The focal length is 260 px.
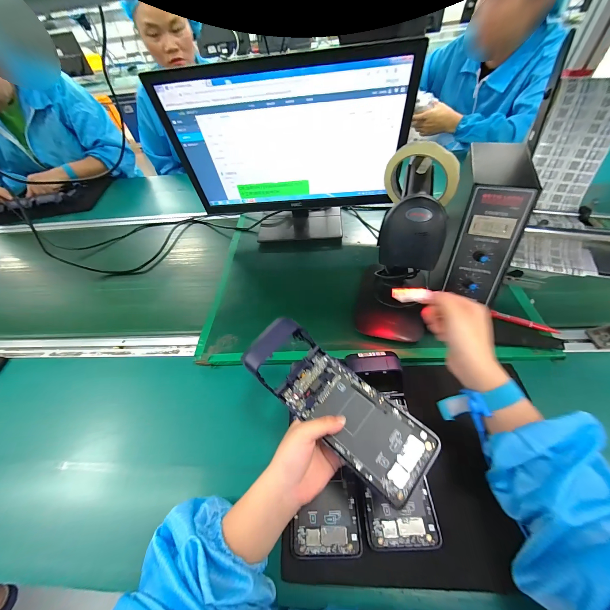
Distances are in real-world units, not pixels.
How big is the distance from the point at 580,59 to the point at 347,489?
82.8 cm

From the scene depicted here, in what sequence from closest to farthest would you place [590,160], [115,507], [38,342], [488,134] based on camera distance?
[590,160], [38,342], [488,134], [115,507]

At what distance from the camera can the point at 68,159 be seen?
3.193 ft

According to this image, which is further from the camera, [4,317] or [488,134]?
[4,317]

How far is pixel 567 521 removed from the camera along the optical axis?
0.697 ft

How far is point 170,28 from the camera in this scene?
74.9 cm

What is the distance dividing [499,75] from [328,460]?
121.0cm

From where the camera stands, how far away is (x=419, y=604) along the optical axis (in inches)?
10.66

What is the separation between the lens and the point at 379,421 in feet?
0.918

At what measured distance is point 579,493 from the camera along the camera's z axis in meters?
0.226

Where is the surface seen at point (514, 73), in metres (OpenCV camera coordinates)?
(0.644, -0.712, 0.807)

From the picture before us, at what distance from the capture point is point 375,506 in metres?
0.309

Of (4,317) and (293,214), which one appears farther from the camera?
(4,317)

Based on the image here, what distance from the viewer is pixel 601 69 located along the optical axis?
95.5cm

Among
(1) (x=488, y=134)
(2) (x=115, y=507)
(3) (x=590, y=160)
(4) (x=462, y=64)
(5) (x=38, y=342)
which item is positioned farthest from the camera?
(2) (x=115, y=507)

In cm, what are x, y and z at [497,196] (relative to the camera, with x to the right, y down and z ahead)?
(23.6, -13.3, 32.2)

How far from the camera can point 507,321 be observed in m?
0.444

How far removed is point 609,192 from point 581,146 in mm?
1270

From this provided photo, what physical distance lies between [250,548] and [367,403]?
18.2 centimetres

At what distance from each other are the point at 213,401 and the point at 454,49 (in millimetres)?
1797

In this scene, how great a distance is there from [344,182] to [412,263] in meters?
0.334

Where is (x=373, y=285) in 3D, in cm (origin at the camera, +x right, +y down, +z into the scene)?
(13.0, -3.6, 49.7)

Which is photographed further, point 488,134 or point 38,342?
point 488,134
